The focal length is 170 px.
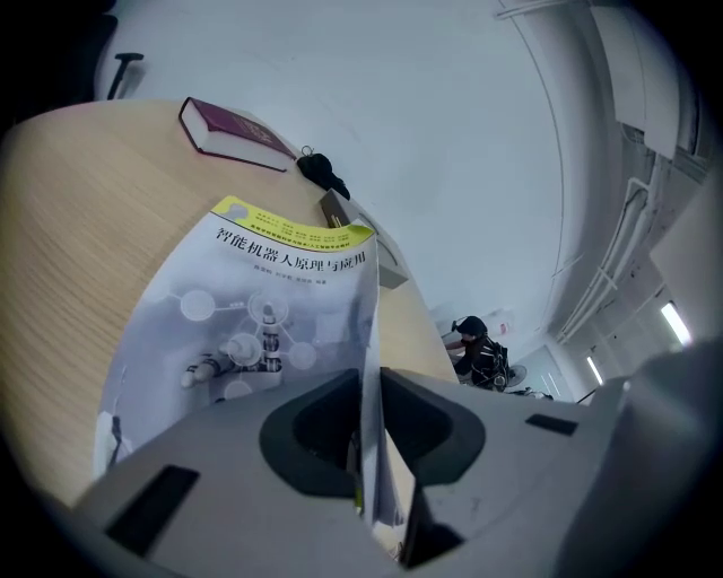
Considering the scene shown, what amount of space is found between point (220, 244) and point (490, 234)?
4.662 feet

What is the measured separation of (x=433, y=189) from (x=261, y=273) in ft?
3.100

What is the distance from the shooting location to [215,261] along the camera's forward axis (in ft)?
0.387

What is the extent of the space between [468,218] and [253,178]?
3.686 feet

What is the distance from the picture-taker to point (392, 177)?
0.739 metres

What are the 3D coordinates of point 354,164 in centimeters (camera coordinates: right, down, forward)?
(-5.0, -56.1, 67.7)

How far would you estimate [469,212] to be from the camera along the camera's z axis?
0.906 metres

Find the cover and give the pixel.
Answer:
(271, 304)

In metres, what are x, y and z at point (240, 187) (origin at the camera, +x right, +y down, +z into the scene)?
(-0.179, -0.143, 0.192)

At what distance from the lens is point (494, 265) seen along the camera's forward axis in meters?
1.279

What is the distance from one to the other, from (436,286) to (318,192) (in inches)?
47.53

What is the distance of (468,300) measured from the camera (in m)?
1.601

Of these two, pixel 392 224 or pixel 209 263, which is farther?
pixel 392 224

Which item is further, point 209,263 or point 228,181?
point 228,181

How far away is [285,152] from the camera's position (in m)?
0.291

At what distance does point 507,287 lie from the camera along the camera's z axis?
156.0 cm

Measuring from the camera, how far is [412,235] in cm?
99.3

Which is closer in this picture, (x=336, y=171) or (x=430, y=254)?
(x=336, y=171)
